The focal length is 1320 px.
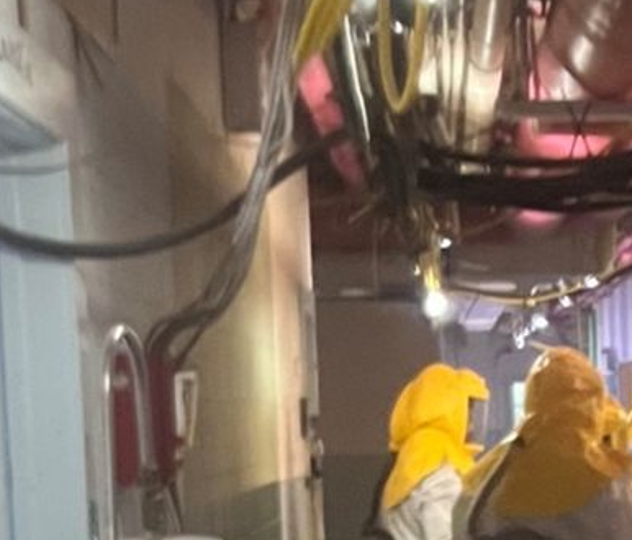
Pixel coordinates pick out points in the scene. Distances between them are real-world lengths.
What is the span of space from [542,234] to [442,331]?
3006 millimetres

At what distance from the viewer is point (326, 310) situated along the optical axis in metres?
9.48

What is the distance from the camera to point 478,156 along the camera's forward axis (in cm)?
410

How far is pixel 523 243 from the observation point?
898 cm

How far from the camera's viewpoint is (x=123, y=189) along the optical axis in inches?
111

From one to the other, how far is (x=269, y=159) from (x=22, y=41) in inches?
17.4

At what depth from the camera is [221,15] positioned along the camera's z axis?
419 cm

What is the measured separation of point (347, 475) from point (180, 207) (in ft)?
19.6

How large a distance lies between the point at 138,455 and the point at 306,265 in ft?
13.6

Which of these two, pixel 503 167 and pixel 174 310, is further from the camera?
pixel 503 167

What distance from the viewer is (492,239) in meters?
8.98

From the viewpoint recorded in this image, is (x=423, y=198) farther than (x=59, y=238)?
Yes

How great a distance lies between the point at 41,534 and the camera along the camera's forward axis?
7.65 ft

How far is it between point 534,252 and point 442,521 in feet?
10.6

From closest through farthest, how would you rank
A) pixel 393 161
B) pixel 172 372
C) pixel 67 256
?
pixel 67 256 < pixel 172 372 < pixel 393 161

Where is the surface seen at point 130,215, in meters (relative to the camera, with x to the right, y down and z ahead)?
(-0.39, -0.12, 2.87)

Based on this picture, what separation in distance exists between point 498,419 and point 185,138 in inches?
484

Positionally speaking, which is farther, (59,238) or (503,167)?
(503,167)

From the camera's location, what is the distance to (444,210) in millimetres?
6915

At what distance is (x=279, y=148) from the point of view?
2.37 meters

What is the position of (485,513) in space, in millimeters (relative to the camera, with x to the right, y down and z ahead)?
(631, 902, 4904)

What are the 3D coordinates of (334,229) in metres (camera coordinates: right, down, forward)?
(0.13, -0.27, 8.98)

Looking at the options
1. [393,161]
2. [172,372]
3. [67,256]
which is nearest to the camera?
[67,256]
